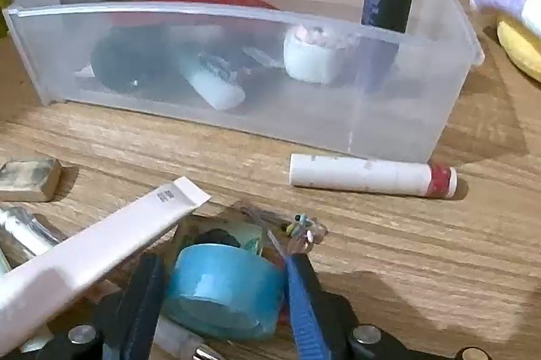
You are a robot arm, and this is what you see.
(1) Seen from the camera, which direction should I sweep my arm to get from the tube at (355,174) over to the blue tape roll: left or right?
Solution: left
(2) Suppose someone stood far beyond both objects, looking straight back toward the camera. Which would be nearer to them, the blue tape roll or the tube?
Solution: the tube
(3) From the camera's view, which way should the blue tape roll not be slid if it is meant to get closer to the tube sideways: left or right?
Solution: left
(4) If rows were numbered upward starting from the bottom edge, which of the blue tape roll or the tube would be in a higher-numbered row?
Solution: the tube
